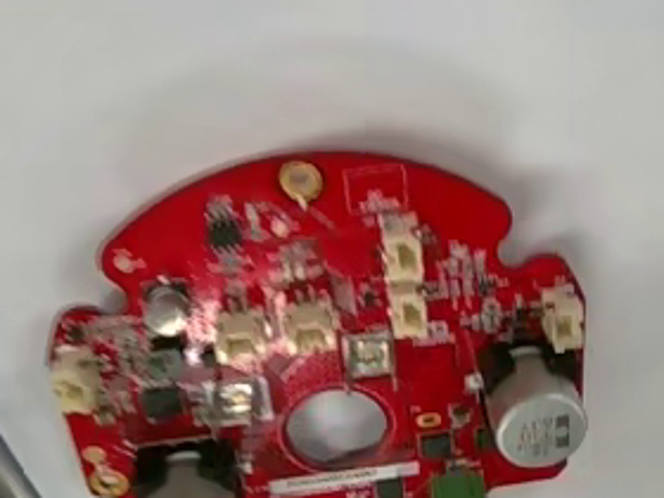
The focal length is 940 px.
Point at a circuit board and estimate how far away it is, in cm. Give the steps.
Position in the image: (235, 323)
Endpoints: (51, 348), (581, 376)
Size in the image = √((581 − 51)² + (376 − 348)²) = 531 px
True size ≈ 8.8 cm
Depth = focal length × true size / size in the image = 940 × 8.8 / 531 = 15.6 cm
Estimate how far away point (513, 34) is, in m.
0.154
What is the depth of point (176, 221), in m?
0.144
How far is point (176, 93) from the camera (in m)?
0.151
